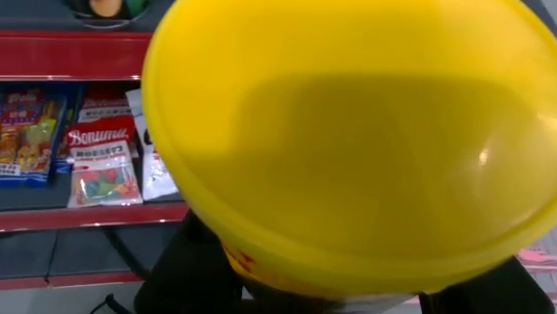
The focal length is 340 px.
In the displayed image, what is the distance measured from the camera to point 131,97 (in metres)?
0.676

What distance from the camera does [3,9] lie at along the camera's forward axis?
28.4 cm

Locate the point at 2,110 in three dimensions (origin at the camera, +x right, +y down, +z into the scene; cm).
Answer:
(-52.7, -8.9, 68.0)

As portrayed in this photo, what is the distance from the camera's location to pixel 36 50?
0.933ft

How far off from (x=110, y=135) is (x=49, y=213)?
6.87 inches

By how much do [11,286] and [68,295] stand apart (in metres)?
0.135

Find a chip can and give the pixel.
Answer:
[369,133]

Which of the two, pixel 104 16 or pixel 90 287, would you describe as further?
pixel 90 287

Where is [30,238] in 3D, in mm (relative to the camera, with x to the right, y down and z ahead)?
(-692, 229, 994)

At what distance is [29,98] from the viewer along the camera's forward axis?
0.695m

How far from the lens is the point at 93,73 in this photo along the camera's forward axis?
11.77 inches

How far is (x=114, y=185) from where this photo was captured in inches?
25.46

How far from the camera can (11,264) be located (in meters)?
0.967

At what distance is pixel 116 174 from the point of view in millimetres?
649

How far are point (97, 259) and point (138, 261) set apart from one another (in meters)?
0.116

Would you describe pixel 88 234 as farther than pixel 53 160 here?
Yes

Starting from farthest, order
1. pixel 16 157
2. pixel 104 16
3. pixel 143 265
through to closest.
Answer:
pixel 143 265 > pixel 16 157 > pixel 104 16

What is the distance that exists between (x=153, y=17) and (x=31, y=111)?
1.776 ft
